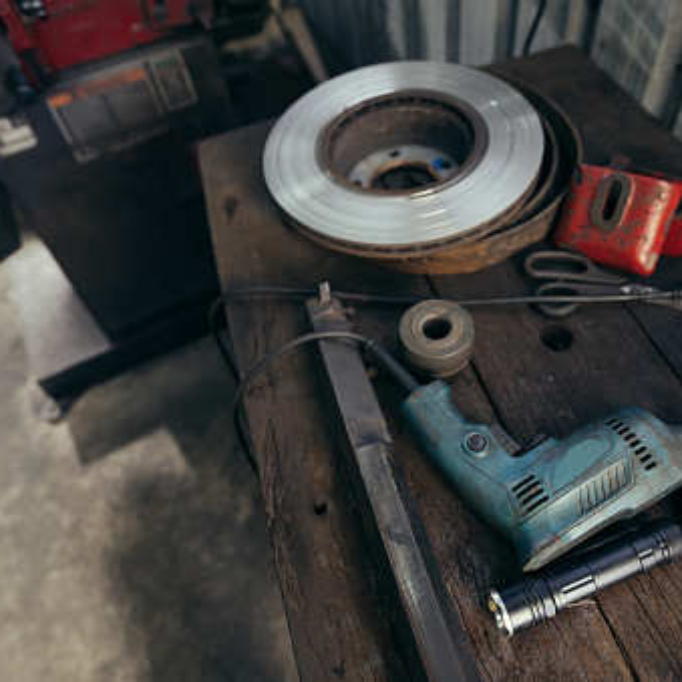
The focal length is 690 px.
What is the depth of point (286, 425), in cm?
59.7
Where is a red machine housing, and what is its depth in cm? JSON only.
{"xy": [630, 216], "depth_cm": 62.6}
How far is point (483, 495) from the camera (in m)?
0.52
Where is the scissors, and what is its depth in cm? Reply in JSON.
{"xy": [604, 286], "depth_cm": 64.9}
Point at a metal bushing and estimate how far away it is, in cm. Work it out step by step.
Position in the image: (437, 336)
Opposite edges: (421, 302), (451, 373)
Size in the image = √((451 - 421)² + (373 - 302)²) = 77 px
Actual size ≈ 6.5 cm
Depth = focal length × actual size / size in the image = 690 × 6.5 / 77 = 58.2 cm
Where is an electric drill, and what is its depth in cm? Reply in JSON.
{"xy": [588, 461], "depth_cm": 50.7}
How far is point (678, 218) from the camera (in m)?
0.63
